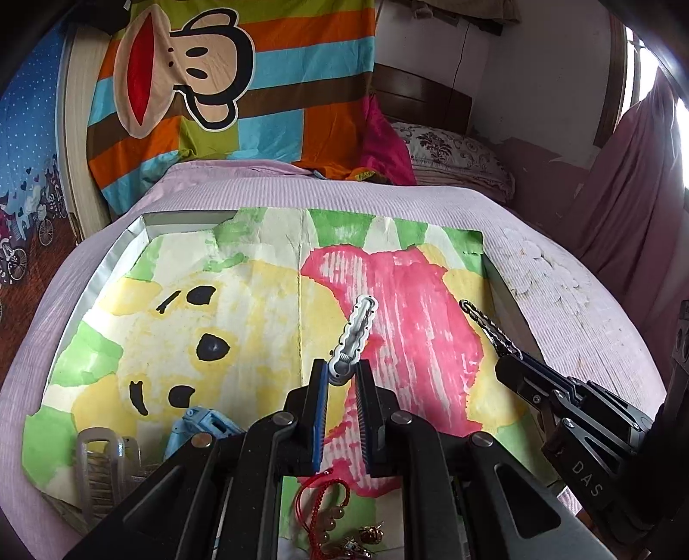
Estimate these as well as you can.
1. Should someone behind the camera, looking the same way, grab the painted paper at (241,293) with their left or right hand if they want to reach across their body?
Right
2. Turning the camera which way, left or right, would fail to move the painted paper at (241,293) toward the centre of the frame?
Right
